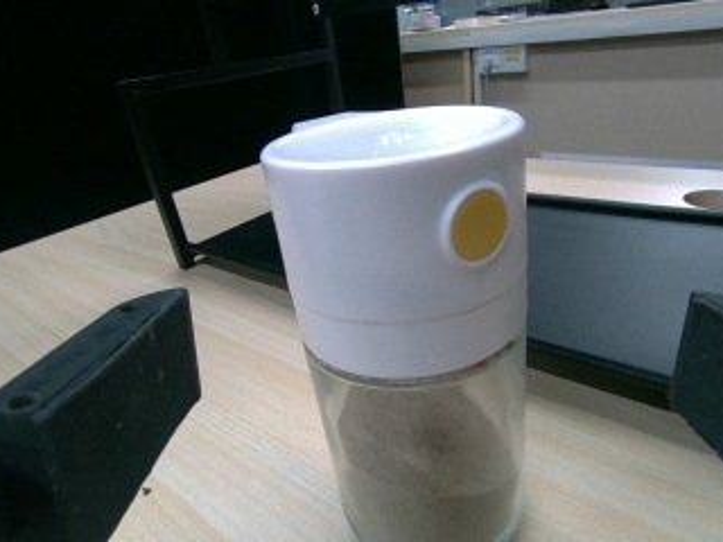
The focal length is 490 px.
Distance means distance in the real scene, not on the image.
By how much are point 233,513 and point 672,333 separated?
8.05 inches

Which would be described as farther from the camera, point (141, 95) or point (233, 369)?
point (141, 95)

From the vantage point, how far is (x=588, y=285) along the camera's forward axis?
268 millimetres

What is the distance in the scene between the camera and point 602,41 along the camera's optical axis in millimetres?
1339

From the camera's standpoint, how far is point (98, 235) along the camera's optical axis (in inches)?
19.13

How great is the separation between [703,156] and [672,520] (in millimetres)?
1492

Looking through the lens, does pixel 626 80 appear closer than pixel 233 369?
No

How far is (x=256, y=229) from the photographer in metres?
0.409

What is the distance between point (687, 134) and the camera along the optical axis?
130.9 centimetres

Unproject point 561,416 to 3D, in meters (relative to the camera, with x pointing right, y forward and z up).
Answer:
(0.082, 0.198, -0.060)

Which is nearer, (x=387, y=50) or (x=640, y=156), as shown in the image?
(x=387, y=50)

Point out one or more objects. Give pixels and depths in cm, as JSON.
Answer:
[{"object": "shaker", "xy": [412, 306], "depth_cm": 10.2}]

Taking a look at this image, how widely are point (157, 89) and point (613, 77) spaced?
55.22 inches

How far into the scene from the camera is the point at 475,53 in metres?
1.557

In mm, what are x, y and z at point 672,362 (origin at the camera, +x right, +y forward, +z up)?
(134, 204, -39)

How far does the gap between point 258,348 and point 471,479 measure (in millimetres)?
164

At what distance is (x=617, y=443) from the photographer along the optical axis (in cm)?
17.9

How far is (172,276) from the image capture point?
1.219 feet
